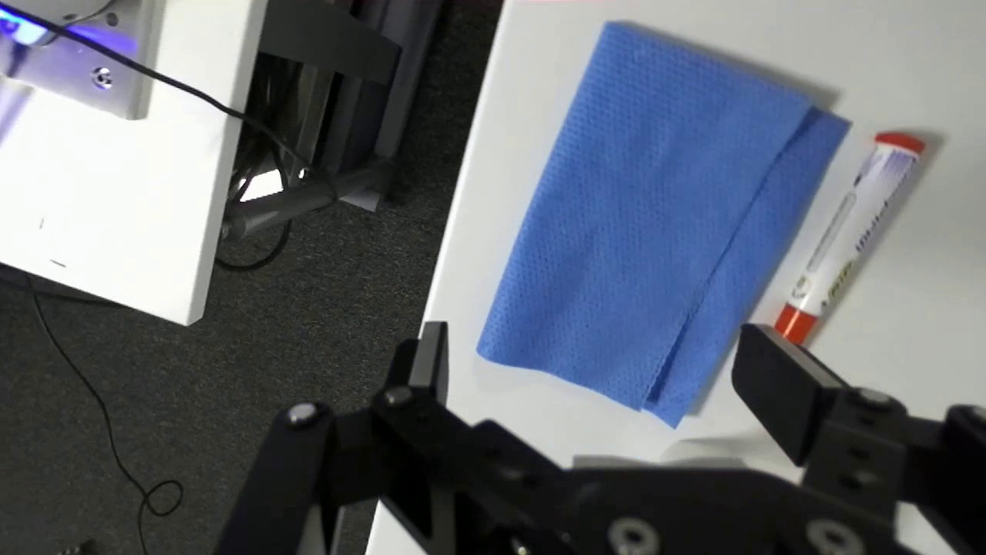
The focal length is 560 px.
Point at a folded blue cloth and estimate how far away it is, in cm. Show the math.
Location: (662, 224)
Endpoints: (595, 390), (731, 65)
Span in pixels = √((731 − 595)² + (390 − 65)²) = 352 px
True span ≈ 19.1 cm
Depth = focal length × true span ÷ span in pixels = 560 × 19.1 ÷ 352 = 30.4 cm
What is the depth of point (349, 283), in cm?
136.2
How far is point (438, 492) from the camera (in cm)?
9.9
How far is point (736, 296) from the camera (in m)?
0.314
